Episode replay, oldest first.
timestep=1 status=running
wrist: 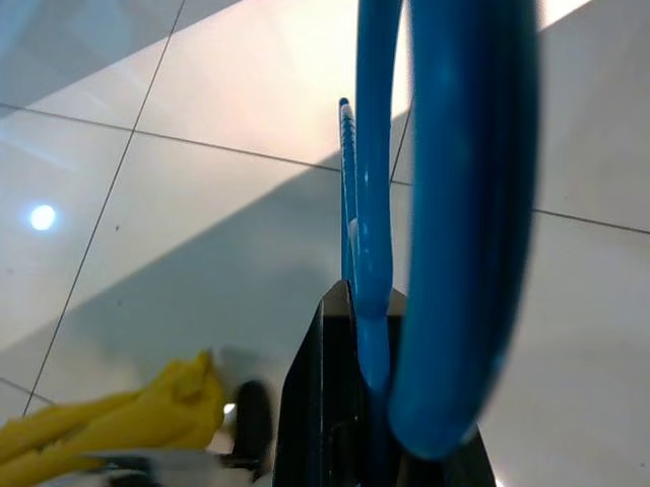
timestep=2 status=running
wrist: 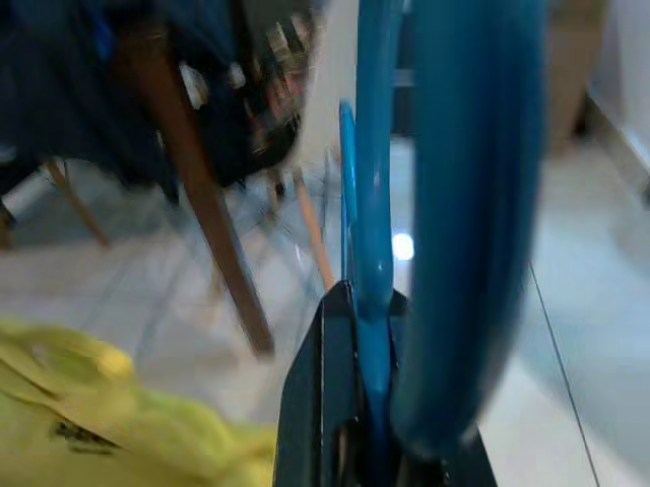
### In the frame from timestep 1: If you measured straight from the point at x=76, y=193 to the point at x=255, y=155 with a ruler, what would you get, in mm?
443

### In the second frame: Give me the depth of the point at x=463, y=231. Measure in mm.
48

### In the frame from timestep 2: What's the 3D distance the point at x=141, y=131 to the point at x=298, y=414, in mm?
540

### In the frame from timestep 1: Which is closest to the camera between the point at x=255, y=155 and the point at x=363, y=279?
point at x=363, y=279

